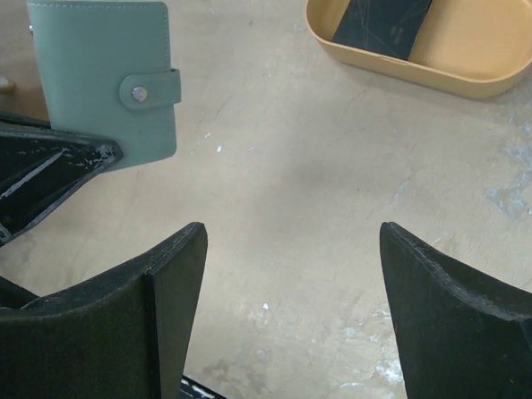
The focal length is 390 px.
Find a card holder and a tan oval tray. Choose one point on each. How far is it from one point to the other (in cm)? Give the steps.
Card holder: at (111, 81), depth ~ 23.7 cm
Tan oval tray: at (485, 27), depth ~ 31.8 cm
Difference across the image ~ 27.8 cm
Depth difference = 31.8 - 23.7 = 8.1 cm
Total distance = sqrt(difference across the image**2 + depth difference**2) = sqrt(27.8**2 + 8.1**2) = 29.0 cm
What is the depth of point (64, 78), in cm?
22.0
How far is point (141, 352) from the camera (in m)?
0.088
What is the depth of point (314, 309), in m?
0.349
